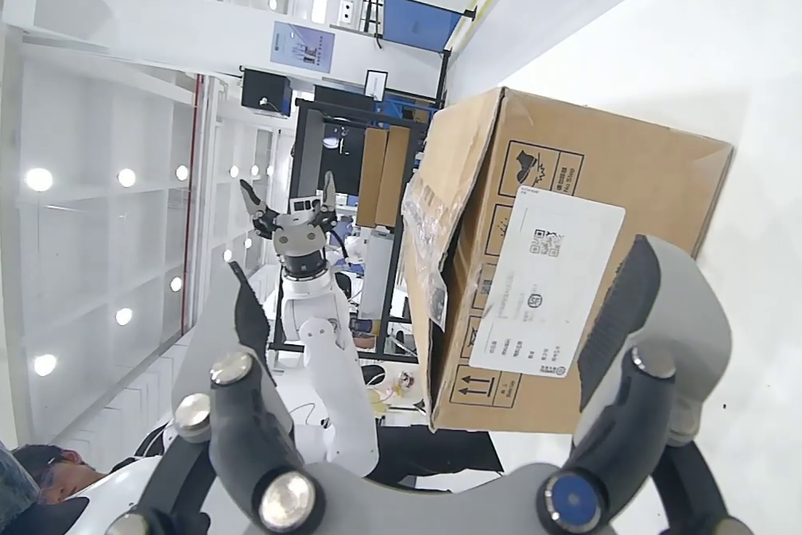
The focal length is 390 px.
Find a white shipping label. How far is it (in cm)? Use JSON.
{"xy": [559, 239], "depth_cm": 24.2}
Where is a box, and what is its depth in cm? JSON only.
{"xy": [496, 143], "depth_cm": 22.2}
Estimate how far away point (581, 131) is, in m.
0.226
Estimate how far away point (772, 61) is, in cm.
22.0
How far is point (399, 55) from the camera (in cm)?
392.3
